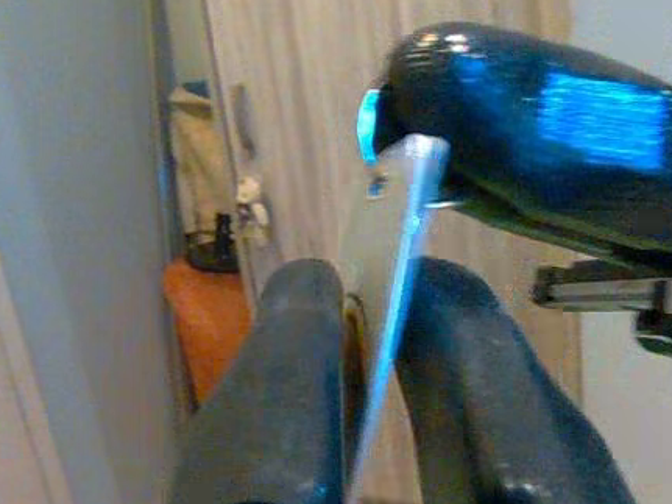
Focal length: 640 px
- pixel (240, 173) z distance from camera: 95.8 centimetres.
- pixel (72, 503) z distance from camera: 102.8 centimetres.
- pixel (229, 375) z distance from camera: 7.0 centimetres.
